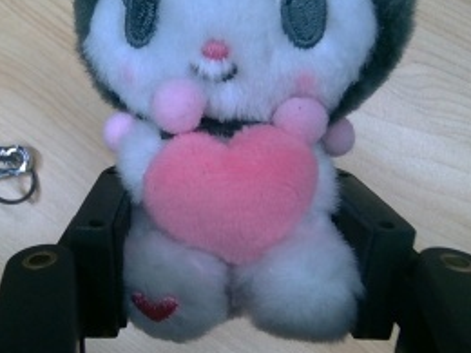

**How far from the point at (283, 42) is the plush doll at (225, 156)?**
2.0cm.

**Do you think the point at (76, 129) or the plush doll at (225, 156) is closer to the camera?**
The plush doll at (225, 156).

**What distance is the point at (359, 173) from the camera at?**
23.9cm.

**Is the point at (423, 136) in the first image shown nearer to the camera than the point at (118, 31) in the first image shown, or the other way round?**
The point at (118, 31) in the first image shown.

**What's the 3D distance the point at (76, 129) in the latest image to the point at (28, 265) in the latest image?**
18.4cm.

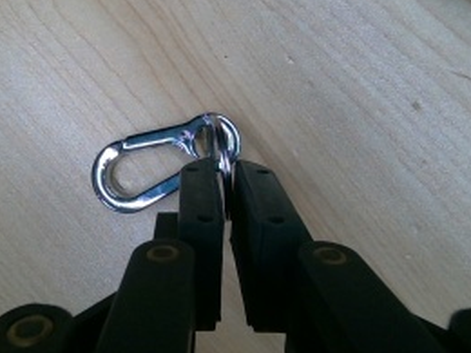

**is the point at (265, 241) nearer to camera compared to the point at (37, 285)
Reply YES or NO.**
YES.

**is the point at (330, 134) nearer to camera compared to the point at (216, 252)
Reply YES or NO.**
NO.

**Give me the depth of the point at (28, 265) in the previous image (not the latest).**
6.3cm.

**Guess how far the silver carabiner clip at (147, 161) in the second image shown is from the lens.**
12.4cm.

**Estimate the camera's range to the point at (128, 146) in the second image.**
12.3cm.

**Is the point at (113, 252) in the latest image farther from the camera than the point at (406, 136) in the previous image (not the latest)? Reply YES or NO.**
NO.

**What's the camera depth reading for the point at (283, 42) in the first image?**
6.1cm.

